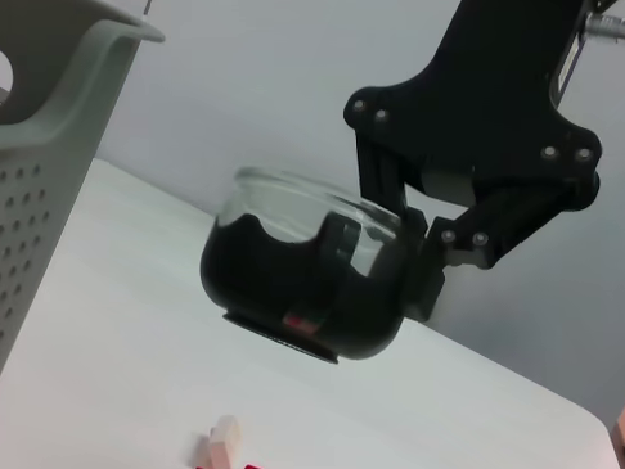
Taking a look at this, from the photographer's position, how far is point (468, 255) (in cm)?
25.8

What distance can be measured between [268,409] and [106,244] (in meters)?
0.220

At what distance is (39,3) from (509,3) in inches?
7.53

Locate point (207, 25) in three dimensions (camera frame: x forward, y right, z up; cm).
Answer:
(81.0, -10.9, 21.8)

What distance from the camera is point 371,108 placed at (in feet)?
0.921

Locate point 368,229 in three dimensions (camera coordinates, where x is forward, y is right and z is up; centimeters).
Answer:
(24.1, 1.7, 0.2)

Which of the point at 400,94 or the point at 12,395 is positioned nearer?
the point at 400,94

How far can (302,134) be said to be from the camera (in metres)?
0.823

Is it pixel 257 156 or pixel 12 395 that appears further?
pixel 257 156

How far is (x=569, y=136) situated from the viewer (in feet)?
0.847

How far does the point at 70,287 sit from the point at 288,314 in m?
0.330

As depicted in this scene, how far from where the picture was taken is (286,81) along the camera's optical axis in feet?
2.664

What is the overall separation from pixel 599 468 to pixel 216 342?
329 mm

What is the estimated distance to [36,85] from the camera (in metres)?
0.332

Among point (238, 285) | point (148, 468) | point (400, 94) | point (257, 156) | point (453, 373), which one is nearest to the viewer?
point (238, 285)

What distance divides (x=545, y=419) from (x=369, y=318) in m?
0.508

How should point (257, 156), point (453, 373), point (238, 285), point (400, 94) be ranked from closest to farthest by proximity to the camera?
point (238, 285), point (400, 94), point (453, 373), point (257, 156)

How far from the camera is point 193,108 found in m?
0.832

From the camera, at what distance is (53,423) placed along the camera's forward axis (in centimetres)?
37.5

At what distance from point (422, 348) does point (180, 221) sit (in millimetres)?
264

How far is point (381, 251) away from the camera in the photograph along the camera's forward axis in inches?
9.53

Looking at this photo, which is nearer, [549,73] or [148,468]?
[549,73]

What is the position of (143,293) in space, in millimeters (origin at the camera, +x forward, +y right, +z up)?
(567, -123, -43)
